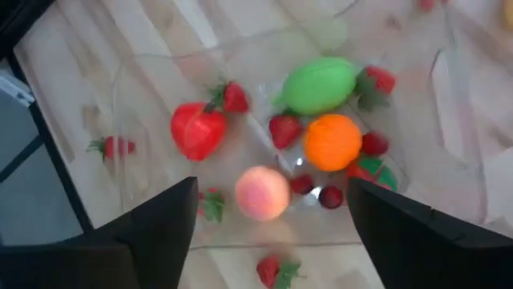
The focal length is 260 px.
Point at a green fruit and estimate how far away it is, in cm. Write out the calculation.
Pixel: (319, 84)
Edge pixels: (284, 103), (355, 68)
Size in the image = √((355 - 284)² + (103 - 68)²) = 79 px
True size ≈ 7.1 cm
Distance from the camera = focal length × true size / size in the image = 260 × 7.1 / 79 = 23.4 cm
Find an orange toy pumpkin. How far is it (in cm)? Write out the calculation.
Pixel: (333, 136)
Edge pixels: (304, 142), (361, 142)
Size in the image = 361 - 304 = 57 px
True size ≈ 5.0 cm
Distance from the camera = focal length × true size / size in the image = 260 × 5.0 / 57 = 22.8 cm
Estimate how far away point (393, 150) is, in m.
0.253
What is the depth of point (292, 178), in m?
0.278
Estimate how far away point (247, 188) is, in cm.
24.6
